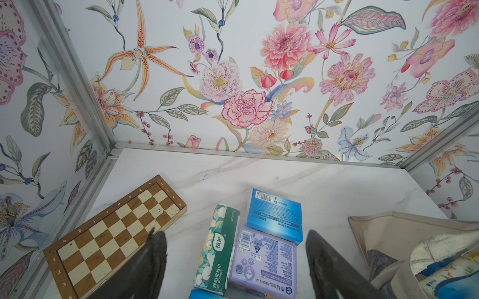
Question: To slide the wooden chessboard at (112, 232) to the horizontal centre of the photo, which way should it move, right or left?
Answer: right

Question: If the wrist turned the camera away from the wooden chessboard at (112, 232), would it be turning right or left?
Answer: right

